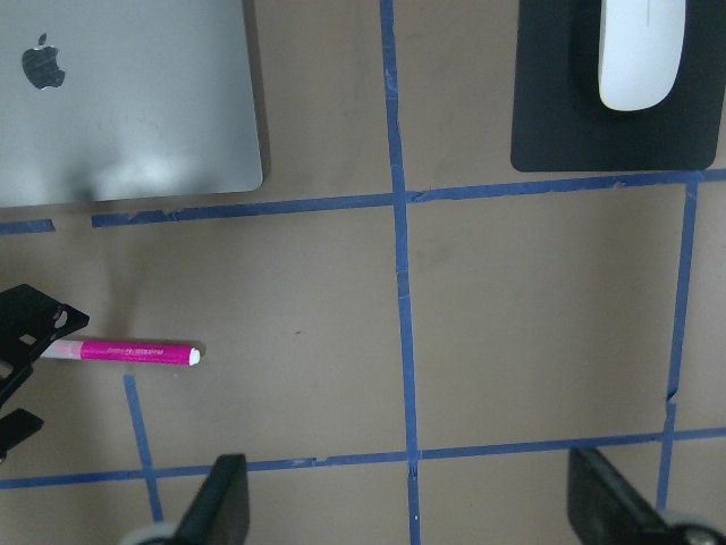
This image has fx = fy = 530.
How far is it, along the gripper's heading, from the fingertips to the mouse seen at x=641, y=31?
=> 23.6 centimetres
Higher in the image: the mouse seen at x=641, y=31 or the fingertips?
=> the mouse seen at x=641, y=31
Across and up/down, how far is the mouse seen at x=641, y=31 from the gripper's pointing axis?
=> 18.3 centimetres right, then 20.4 centimetres up
